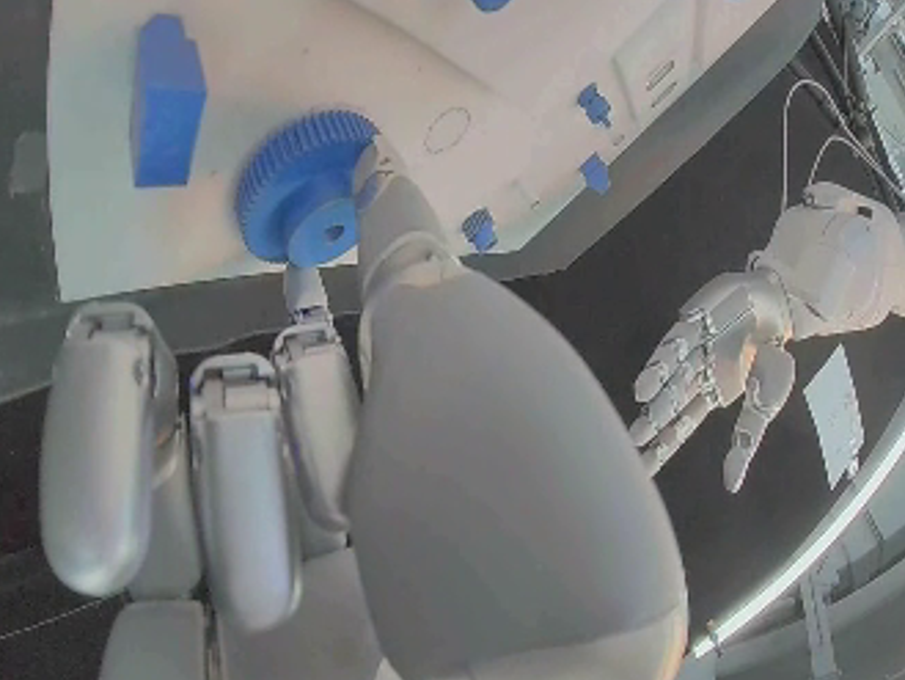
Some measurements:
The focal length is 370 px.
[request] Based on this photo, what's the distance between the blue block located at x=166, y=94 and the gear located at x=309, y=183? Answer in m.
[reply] roughly 0.064 meters
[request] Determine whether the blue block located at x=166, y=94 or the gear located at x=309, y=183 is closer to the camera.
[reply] the blue block
